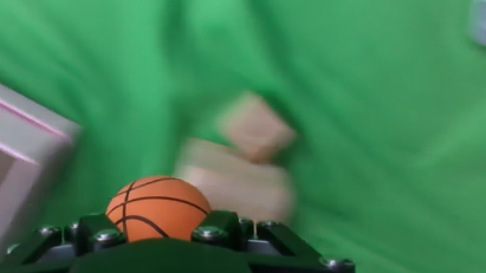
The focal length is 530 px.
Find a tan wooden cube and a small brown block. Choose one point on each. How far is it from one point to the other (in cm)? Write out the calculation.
Tan wooden cube: pixel (247, 188), depth: about 30.6 cm
Small brown block: pixel (252, 125), depth: about 33.1 cm
Gap across the image: about 3.4 cm
Depth gap = 33.1 - 30.6 = 2.5 cm
Straight-line distance = sqrt(gap across the image^2 + depth gap^2) = sqrt(3.4^2 + 2.5^2) = 4.2 cm
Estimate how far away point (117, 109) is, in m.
0.363
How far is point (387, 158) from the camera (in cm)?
35.4
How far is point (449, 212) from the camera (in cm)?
35.6
